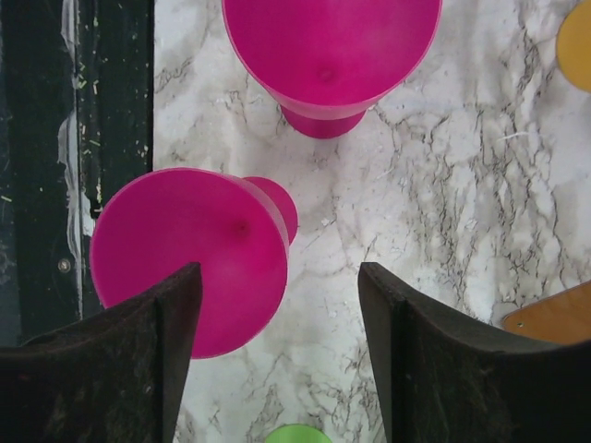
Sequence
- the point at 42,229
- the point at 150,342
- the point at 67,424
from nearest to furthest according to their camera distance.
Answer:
the point at 67,424 → the point at 150,342 → the point at 42,229

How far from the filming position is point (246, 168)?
0.310m

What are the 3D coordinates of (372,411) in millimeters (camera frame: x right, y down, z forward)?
(70, 174, 335)

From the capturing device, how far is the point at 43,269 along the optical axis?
1.078 ft

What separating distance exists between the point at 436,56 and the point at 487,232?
0.151 meters

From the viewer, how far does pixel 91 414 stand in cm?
6.6

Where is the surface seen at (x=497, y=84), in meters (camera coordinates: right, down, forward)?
(0.162, -0.112, 0.291)

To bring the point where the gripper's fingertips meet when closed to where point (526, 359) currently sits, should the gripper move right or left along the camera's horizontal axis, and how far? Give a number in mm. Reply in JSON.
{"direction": "right", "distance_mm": 36}

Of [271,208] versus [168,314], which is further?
[271,208]

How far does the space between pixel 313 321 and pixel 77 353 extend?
276 millimetres

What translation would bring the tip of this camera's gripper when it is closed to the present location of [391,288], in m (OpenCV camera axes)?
(0.035, 0.002, -0.039)

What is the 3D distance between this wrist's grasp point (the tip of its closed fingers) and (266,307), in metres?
0.028

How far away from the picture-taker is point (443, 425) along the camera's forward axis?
0.073 metres

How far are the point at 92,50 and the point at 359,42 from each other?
231mm

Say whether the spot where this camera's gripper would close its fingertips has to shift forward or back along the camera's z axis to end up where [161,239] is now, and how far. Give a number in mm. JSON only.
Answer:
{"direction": "forward", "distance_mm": 36}

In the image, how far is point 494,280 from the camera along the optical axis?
0.312m

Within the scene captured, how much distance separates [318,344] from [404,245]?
117mm

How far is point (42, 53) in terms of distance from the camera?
11.95 inches

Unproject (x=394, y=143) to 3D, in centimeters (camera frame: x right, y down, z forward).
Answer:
(8.1, -6.6, 30.1)

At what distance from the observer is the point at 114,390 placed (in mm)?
74

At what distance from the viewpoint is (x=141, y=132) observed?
1.019 ft

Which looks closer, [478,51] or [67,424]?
[67,424]

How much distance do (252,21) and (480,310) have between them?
291 mm

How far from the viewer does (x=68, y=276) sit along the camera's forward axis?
0.328m

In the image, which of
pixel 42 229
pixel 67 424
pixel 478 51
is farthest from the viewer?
pixel 42 229

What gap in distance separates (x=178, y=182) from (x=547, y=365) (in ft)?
0.482

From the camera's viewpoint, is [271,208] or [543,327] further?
[543,327]
